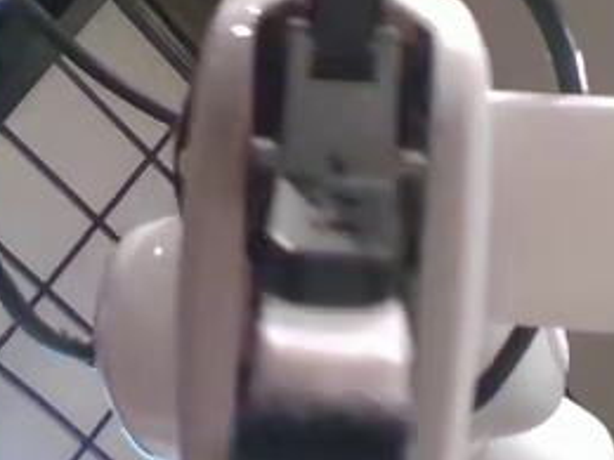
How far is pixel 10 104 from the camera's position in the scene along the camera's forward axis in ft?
8.681

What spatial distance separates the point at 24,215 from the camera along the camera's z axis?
2.670 meters

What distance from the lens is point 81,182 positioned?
107.29 inches

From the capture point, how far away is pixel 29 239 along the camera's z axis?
267.5cm

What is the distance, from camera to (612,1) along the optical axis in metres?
2.387

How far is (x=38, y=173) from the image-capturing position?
105.55 inches

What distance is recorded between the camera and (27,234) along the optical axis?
267.2cm
